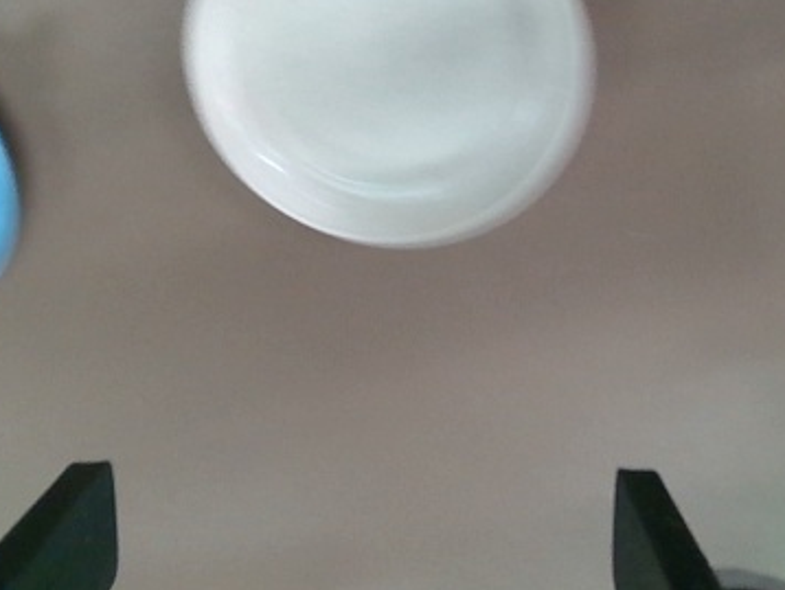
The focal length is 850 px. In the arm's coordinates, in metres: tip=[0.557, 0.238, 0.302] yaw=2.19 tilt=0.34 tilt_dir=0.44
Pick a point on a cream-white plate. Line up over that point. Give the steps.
Cream-white plate: at (391, 51)
Where the gripper would land: (437, 33)
Offset right in the picture ≈ -0.024 m
Offset up in the picture ≈ -0.009 m
Picture right, in the arm's axes = (cos(yaw), sin(yaw)) = (cos(2.19), sin(2.19)) = (-0.580, 0.814)
Picture up, in the arm's axes = (-sin(yaw), cos(yaw)) = (-0.814, -0.580)
Move = offset right × picture right + offset up × picture up = -0.024 × (-0.580, 0.814) + (-0.009) × (-0.814, -0.580) = (0.021, -0.014) m
New position = tip + move = (0.557, 0.238) + (0.021, -0.014) = (0.578, 0.224) m
Distance to move = √(0.021² + (-0.014)²) = 0.025 m
Lined up already (within 0.02 m)? 0.025 ≥ 0.02, so no
